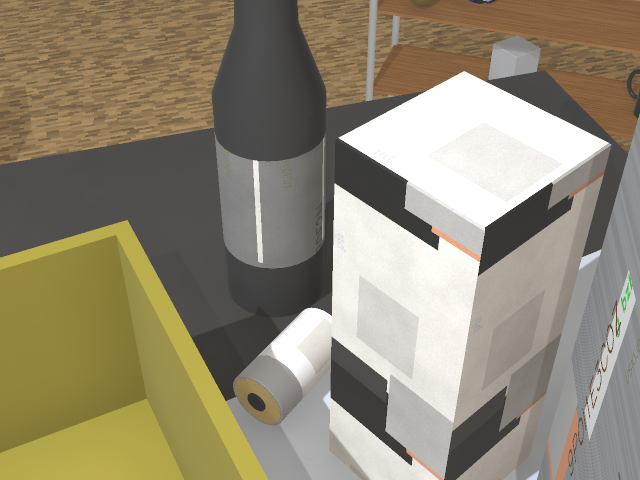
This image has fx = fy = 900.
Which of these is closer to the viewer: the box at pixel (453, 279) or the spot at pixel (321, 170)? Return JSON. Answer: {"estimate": "box at pixel (453, 279)"}
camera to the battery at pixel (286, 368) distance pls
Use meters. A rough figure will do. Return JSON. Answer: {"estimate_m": 0.47}
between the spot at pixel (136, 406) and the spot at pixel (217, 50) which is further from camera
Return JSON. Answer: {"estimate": "spot at pixel (217, 50)"}
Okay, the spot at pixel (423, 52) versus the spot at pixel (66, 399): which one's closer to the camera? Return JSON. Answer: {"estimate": "spot at pixel (66, 399)"}
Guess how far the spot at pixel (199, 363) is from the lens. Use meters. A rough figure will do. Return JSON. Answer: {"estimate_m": 0.35}
